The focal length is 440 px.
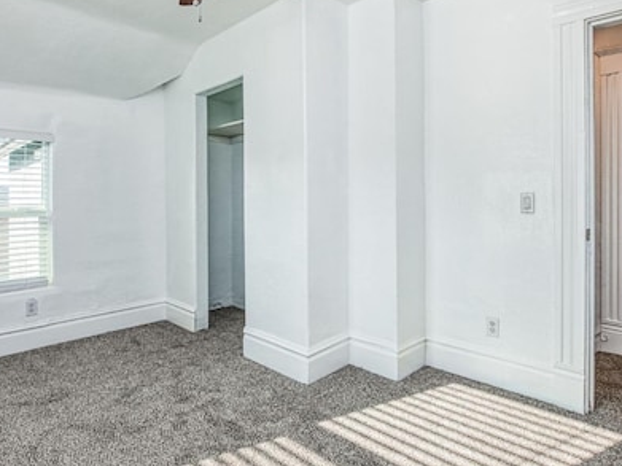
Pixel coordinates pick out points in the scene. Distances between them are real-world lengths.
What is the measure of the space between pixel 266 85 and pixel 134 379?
7.04 feet

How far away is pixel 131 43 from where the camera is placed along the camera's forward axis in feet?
10.8

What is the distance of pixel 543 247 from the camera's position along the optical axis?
2460 mm

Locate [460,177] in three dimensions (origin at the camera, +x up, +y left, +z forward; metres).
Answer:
(0.36, -0.96, 2.76)

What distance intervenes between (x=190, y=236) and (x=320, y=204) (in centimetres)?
158

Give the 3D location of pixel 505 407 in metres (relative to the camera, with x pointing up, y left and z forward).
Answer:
(-0.94, -1.06, 2.43)

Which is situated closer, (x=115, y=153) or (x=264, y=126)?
(x=264, y=126)

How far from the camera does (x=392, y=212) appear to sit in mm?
2762

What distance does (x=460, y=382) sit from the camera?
2.76 metres

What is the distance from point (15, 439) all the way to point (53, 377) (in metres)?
0.78

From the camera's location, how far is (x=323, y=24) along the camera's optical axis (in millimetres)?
2792

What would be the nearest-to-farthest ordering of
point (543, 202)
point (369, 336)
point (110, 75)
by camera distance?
point (543, 202), point (369, 336), point (110, 75)

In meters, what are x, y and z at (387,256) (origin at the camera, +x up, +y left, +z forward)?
(-0.15, -0.49, 2.82)

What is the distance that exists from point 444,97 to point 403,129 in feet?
1.18

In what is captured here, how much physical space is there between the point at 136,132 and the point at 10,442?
2.68 m

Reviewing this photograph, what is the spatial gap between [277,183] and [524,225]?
61.6 inches

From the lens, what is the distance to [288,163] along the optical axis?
2.89m

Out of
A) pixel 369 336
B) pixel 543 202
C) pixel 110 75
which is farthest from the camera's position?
pixel 110 75

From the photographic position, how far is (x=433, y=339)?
297 cm

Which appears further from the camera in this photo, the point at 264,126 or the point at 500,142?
the point at 264,126

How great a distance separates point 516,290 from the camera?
2.58m

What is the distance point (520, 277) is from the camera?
2.55 metres

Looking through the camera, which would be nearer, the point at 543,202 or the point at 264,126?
the point at 543,202
